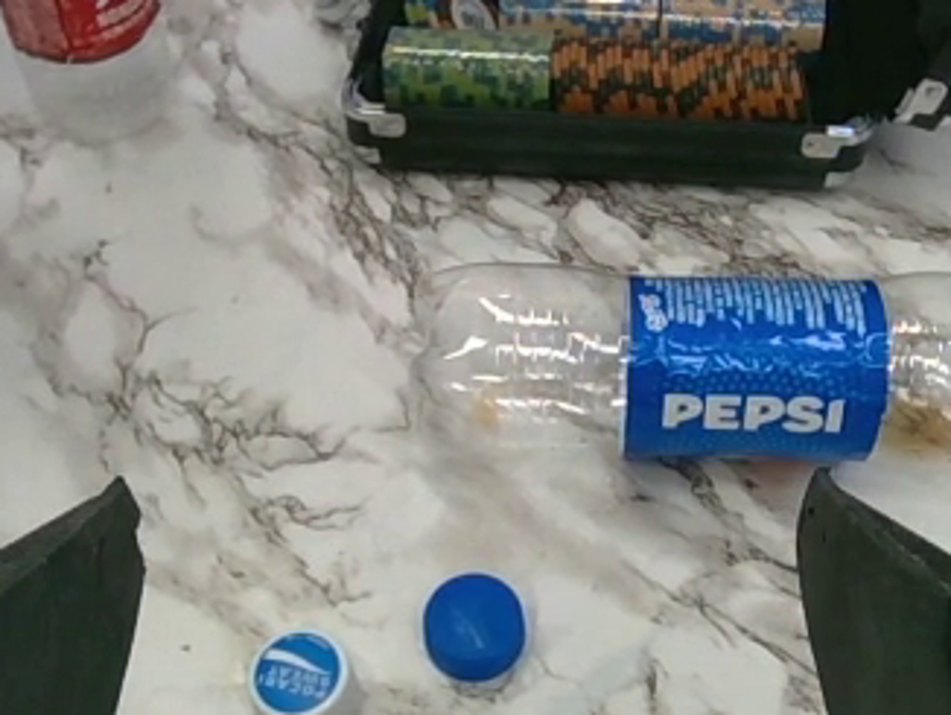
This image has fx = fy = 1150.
the Pepsi-labelled bottle at (663, 366) depth along approach from the gripper tips (centimeters):
14
fingertip-to-blue cap at (476, 623) distance (centimeters):
19
the Pepsi-labelled bottle at (663, 366) side-to-side offset from the fingertips (centimeters; use signs: + is right):
5
